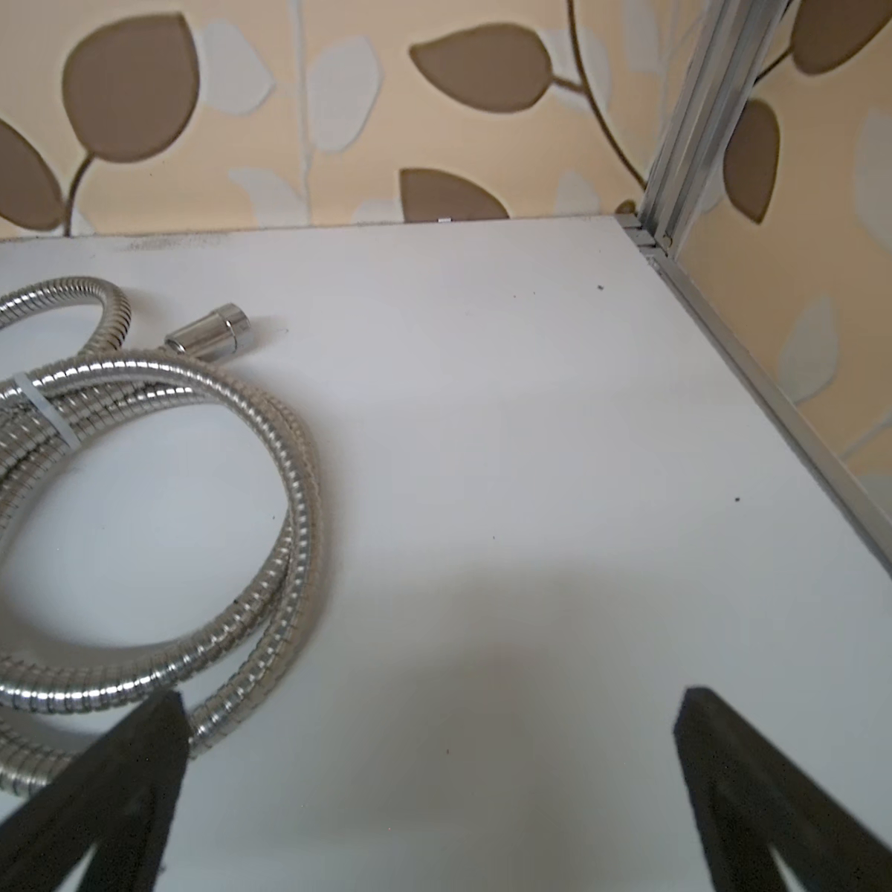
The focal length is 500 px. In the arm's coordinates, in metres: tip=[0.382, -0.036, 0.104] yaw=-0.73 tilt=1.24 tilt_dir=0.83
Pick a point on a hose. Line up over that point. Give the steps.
Hose: pixel (7, 473)
Going straight down, the gripper lands at: (410, 823)
Gap right in the image ≈ -0.178 m
Gap up in the image ≈ 0.110 m
Image right, in the arm's axes = (cos(yaw), sin(yaw)) = (cos(-0.73), sin(-0.73)) = (0.745, -0.667)
Image up, in the arm's axes = (-sin(yaw), cos(yaw)) = (0.667, 0.745)
Move = gap right × image right + gap up × image up = -0.178 × (0.745, -0.667) + 0.110 × (0.667, 0.745) = (-0.059, 0.201) m
Target = tip + move = (0.382, -0.036) + (-0.059, 0.201) = (0.323, 0.165) m
Length of the move = √((-0.059)² + 0.201²) = 0.209 m
Lined up already (within 0.02 m)? 0.209 ≥ 0.02, so no
